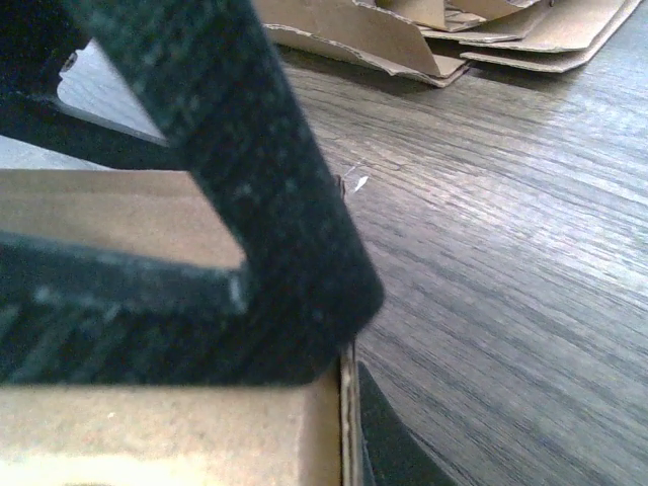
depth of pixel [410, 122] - 230 mm.
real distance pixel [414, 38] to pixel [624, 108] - 120 mm.
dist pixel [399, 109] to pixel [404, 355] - 159 mm.
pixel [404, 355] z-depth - 138 mm.
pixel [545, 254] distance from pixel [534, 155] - 65 mm.
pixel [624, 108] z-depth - 212 mm.
